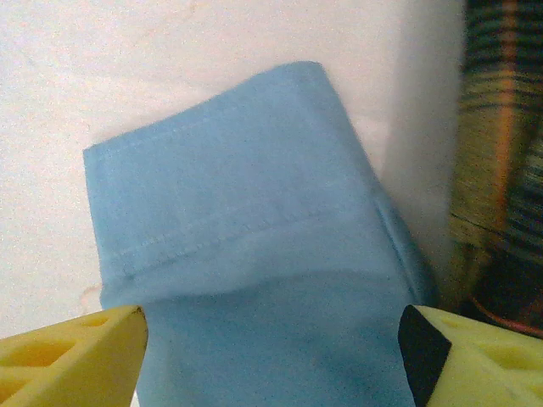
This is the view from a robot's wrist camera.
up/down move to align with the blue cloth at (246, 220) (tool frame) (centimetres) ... up: 1.2
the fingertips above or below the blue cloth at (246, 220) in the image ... below
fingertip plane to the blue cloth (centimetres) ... 3.8
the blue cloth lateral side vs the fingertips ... left
